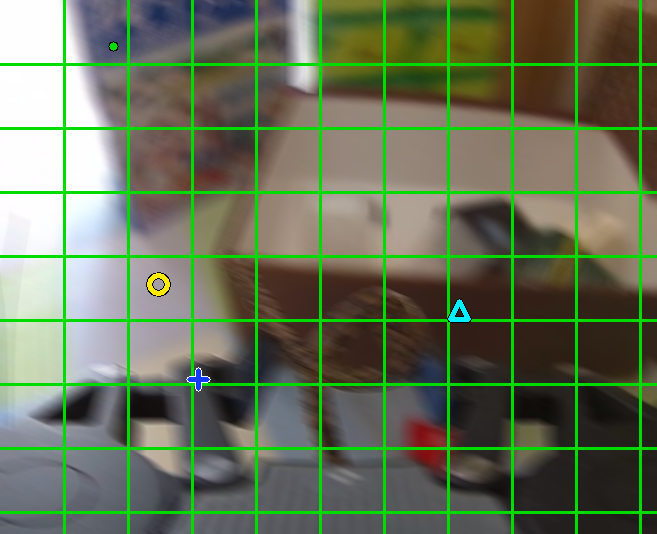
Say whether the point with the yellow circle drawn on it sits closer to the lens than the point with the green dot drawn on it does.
No
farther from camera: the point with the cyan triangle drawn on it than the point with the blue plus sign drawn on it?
Yes
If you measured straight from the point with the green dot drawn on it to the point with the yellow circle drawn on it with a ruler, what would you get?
22 cm
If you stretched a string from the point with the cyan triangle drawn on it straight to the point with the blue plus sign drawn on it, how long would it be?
20 cm
